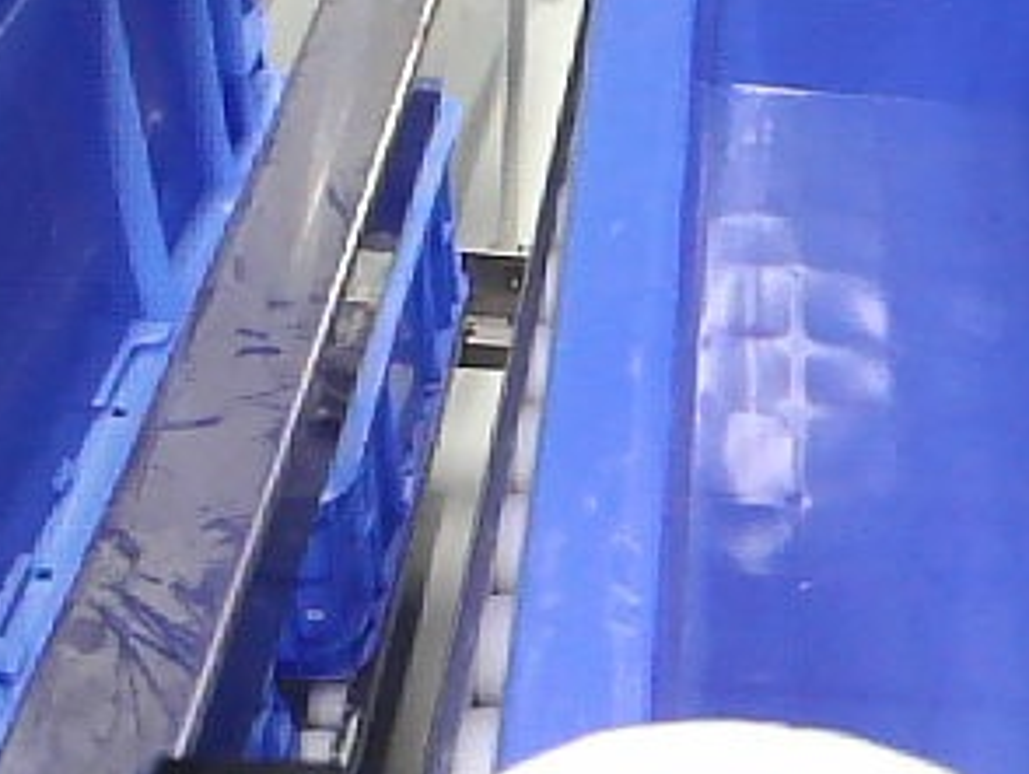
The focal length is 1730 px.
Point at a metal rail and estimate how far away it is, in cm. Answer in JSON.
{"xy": [155, 660], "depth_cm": 35.7}
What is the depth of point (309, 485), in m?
0.428
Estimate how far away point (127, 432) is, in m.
0.424
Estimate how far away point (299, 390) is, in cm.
42.8
